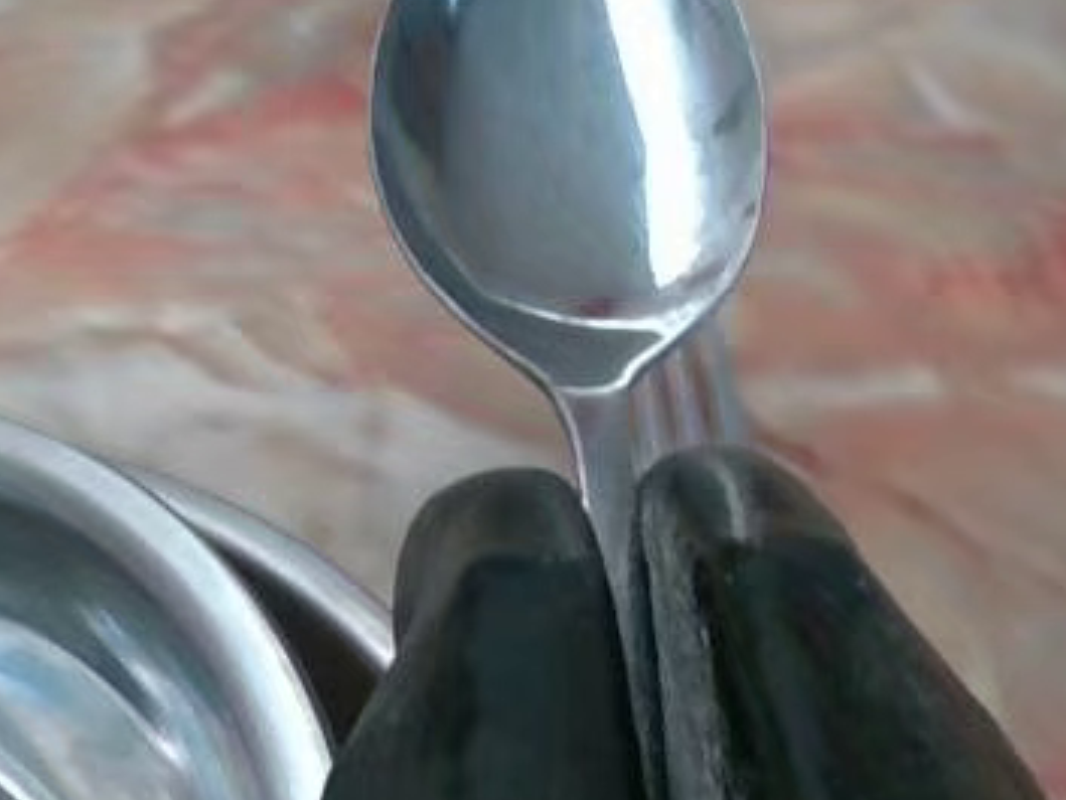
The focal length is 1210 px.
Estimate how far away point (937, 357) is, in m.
0.219
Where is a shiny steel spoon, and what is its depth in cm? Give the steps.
Location: (566, 116)
Endpoints: (442, 297), (762, 91)
Span in pixels = √((762 - 442)² + (297 - 91)²) = 381 px
Real span ≈ 4.1 cm
Depth = focal length × real span / span in pixels = 1210 × 4.1 / 381 = 13.0 cm
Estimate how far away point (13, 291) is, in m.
0.245
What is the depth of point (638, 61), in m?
0.120
